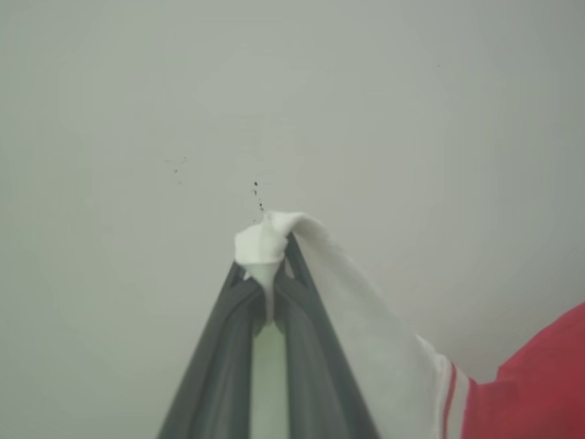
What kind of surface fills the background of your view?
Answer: A plain, pale grey-green surface that looks like a wall fills the background.
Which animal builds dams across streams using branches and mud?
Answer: The beaver
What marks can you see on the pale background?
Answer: There are a few small dark specks and faint scuffs on it.
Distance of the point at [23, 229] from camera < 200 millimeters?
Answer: no
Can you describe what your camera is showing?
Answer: Your grey gripper fingers are holding the tip of a white piece of cloth, with red material at the lower right, against a pale plain background.
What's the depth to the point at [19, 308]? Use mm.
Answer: It's about 374 millimeters away.
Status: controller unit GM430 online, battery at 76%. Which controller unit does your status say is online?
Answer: GM430
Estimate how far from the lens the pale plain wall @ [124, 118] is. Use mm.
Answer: Close to 389 millimeters.
